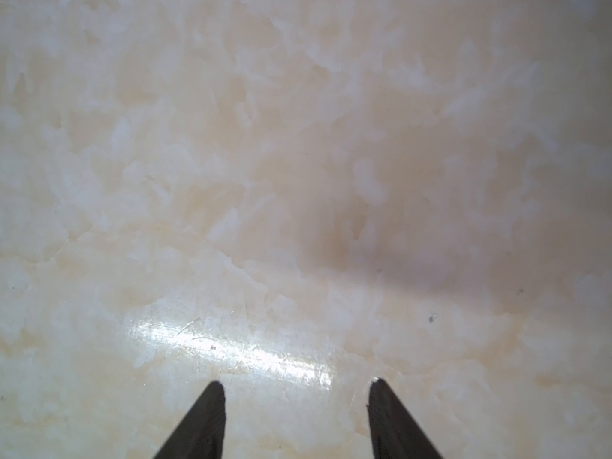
Report the depth value at point (x=538, y=336).
(A) 0.163 m
(B) 0.084 m
Answer: (A)
how about point (x=177, y=382), is it farther than 0.3 m from the camera
(A) No
(B) Yes
Answer: (A)
What's the distance to point (x=481, y=107) from the camera position?
(A) 0.158 m
(B) 0.285 m
Answer: (A)
Is the camera more than 0.07 m away from point (x=215, y=198)?
(A) Yes
(B) No
Answer: (A)
What is the distance between the camera and point (x=505, y=12)?
(A) 0.085 m
(B) 0.509 m
(C) 0.155 m
(D) 0.281 m
Answer: (C)
